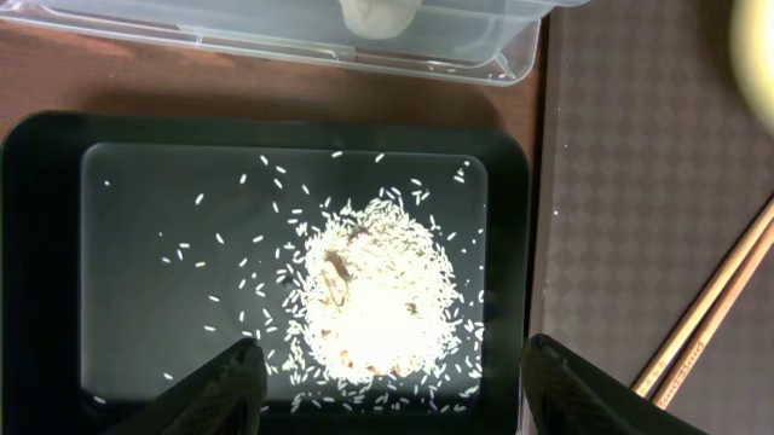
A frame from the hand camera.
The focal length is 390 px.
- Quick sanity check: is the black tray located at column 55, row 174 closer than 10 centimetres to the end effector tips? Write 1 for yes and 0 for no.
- 0
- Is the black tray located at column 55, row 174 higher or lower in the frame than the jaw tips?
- higher
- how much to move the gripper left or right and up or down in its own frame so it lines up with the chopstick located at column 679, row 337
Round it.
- 19 centimetres to the right, 11 centimetres down
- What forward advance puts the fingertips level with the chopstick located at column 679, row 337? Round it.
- around 13 centimetres
